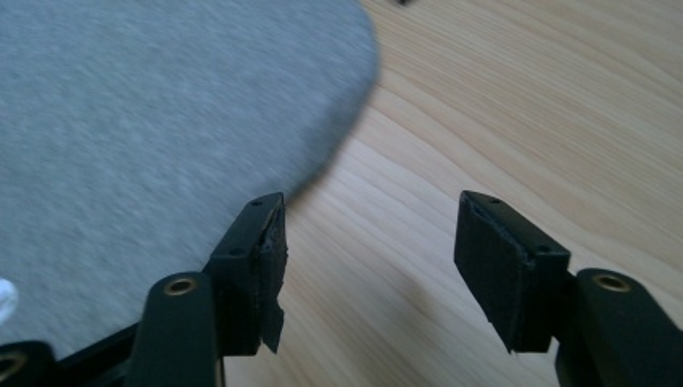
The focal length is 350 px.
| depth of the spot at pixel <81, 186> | 15 cm |
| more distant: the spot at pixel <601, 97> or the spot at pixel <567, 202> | the spot at pixel <601, 97> |
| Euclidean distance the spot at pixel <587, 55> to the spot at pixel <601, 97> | 3 cm |
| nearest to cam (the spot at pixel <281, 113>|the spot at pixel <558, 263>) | the spot at pixel <558, 263> |
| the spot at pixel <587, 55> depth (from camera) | 18 cm |
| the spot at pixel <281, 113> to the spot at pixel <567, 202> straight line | 13 cm |
